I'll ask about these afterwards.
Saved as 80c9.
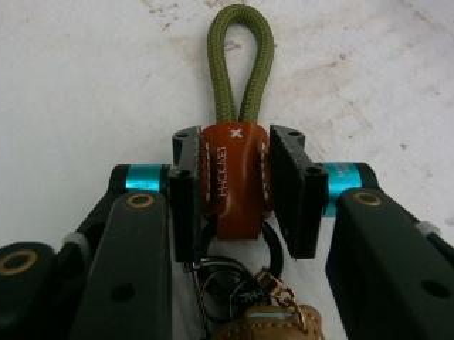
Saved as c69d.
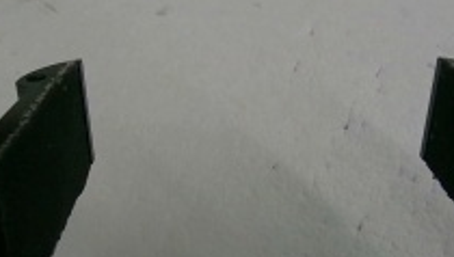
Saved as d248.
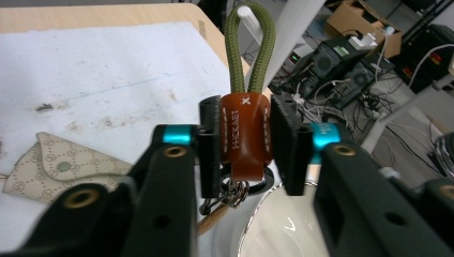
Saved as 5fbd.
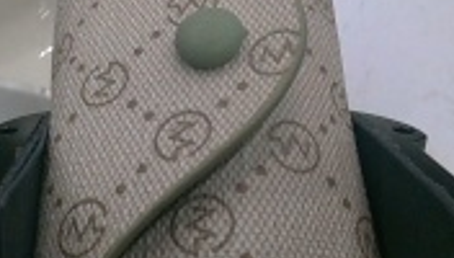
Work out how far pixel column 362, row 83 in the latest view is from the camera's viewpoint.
roughly 11.5 in
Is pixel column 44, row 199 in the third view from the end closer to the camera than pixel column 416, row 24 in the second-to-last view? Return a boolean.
true
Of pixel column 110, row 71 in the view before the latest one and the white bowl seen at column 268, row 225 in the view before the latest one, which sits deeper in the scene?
pixel column 110, row 71 in the view before the latest one
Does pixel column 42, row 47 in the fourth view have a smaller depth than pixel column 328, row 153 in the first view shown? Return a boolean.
false
